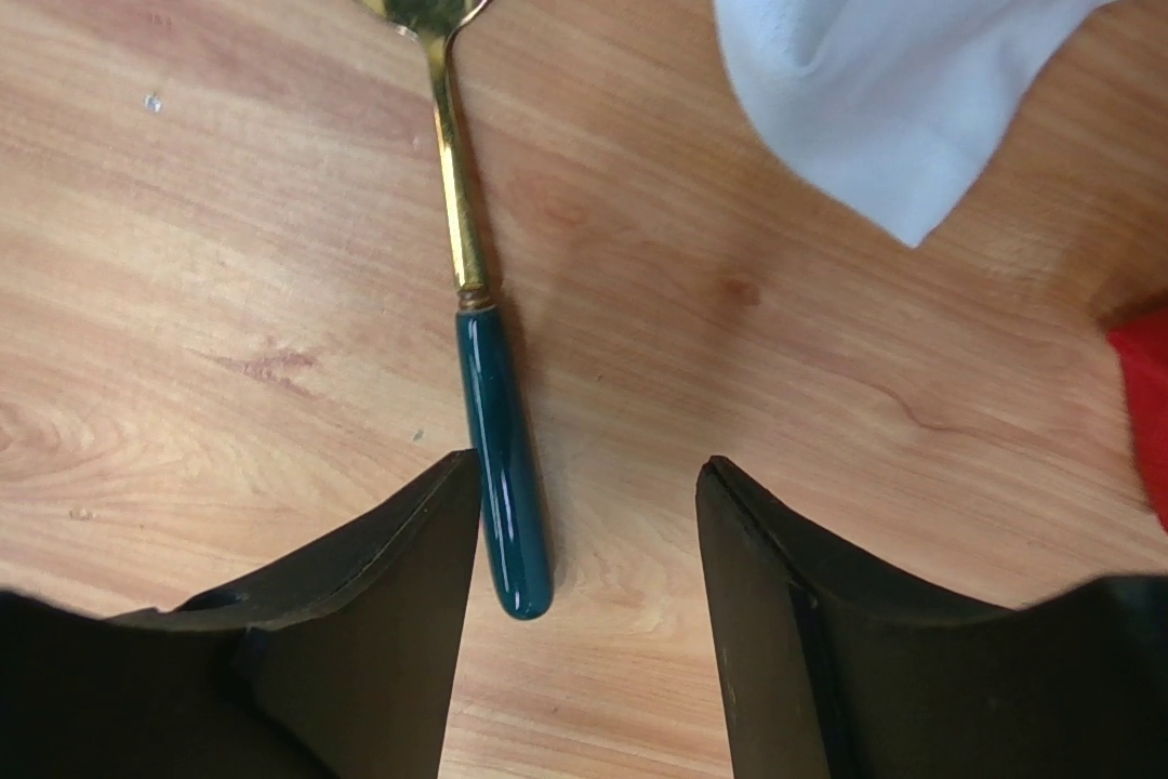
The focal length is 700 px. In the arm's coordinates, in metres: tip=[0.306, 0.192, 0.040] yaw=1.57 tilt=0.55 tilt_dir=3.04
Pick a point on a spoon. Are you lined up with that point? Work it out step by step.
Spoon: at (513, 550)
Going straight down, the gripper lands at: (580, 422)
Offset right in the picture ≈ -0.018 m
Offset up in the picture ≈ -0.030 m
Picture right, in the arm's axes = (cos(yaw), sin(yaw)) = (cos(1.57), sin(1.57)) = (0.001, 1.000)
Picture up, in the arm's axes = (-sin(yaw), cos(yaw)) = (-1.000, 0.001)
Move = offset right × picture right + offset up × picture up = -0.018 × (0.001, 1.000) + (-0.030) × (-1.000, 0.001) = (0.030, -0.018) m
New position = tip + move = (0.306, 0.192) + (0.030, -0.018) = (0.336, 0.174) m
Distance to move = √(0.030² + (-0.018)²) = 0.035 m
Lined up (within 0.02 m)? 0.035 ≥ 0.02, so no
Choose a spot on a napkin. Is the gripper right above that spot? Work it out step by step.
Napkin: at (878, 82)
Going straight down, the gripper lands at: (580, 422)
Offset right in the picture ≈ 0.055 m
Offset up in the picture ≈ 0.076 m
Picture right, in the arm's axes = (cos(yaw), sin(yaw)) = (cos(1.57), sin(1.57)) = (0.001, 1.000)
Picture up, in the arm's axes = (-sin(yaw), cos(yaw)) = (-1.000, 0.001)
Move = offset right × picture right + offset up × picture up = 0.055 × (0.001, 1.000) + 0.076 × (-1.000, 0.001) = (-0.076, 0.055) m
New position = tip + move = (0.306, 0.192) + (-0.076, 0.055) = (0.230, 0.247) m
Distance to move = √((-0.076)² + 0.055²) = 0.094 m
Lined up (within 0.02 m)? 0.094 ≥ 0.02, so no
